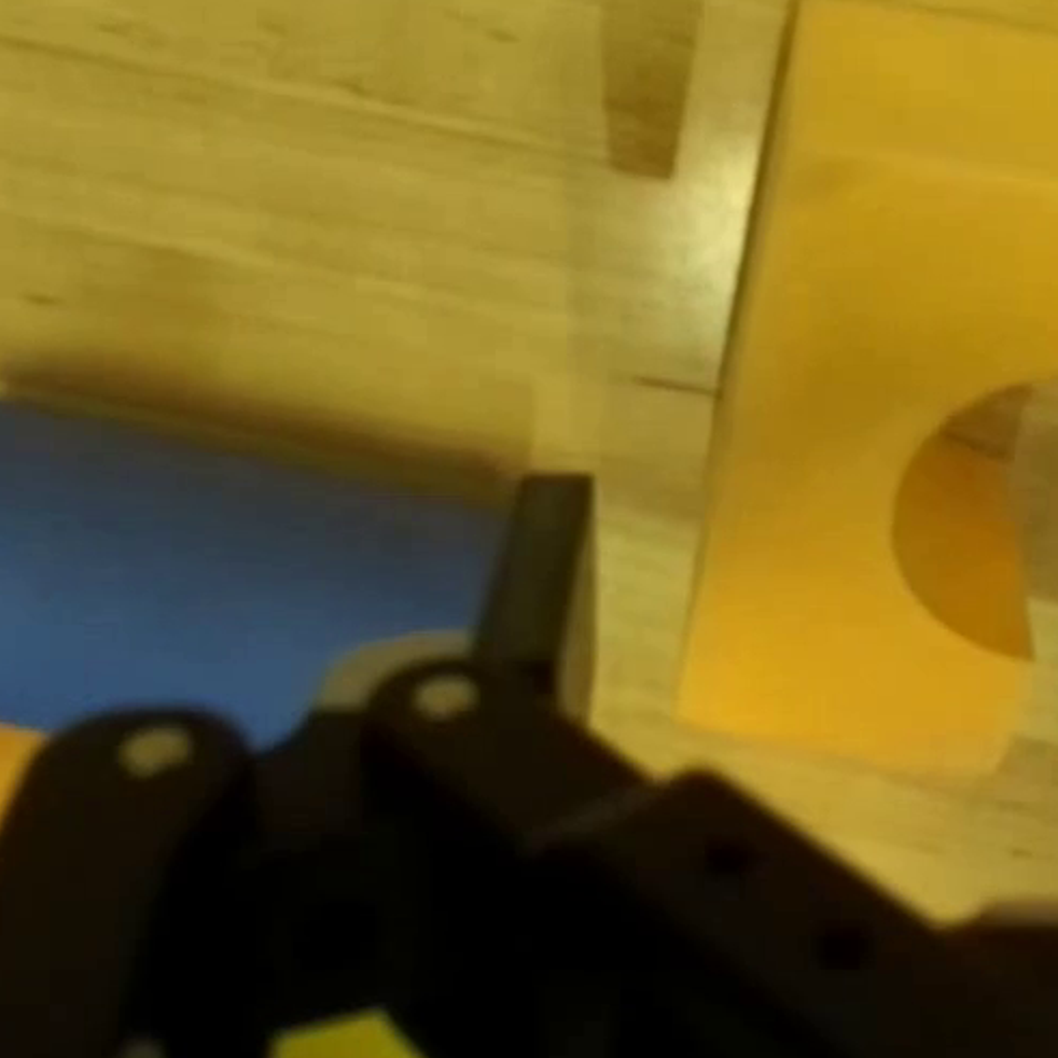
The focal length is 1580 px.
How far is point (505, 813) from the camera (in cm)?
10.0
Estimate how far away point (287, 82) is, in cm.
18.3
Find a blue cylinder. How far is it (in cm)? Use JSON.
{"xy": [93, 567], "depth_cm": 18.0}
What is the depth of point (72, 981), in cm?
8.5
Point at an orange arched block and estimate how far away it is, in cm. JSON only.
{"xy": [972, 197], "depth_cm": 13.9}
